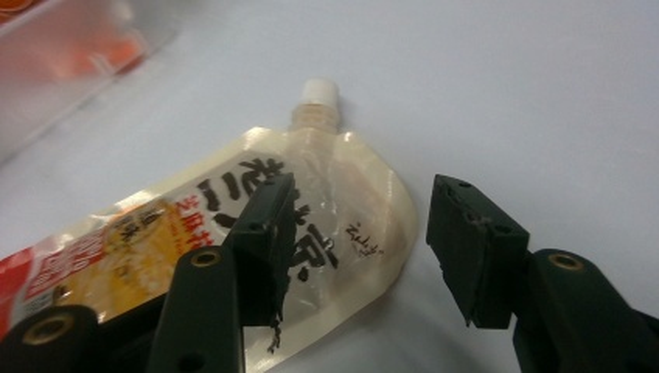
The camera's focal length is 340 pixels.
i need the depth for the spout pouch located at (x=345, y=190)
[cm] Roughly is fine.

Approximately 13 cm.

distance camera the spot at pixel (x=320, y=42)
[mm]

The depth is 197 mm.

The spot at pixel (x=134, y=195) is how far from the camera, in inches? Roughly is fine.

6 in, roughly.

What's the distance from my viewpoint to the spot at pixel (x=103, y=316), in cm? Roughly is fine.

Close to 11 cm.

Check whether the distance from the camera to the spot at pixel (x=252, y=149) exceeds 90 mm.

yep

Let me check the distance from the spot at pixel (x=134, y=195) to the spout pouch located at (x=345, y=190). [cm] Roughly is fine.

Somewhere around 10 cm.

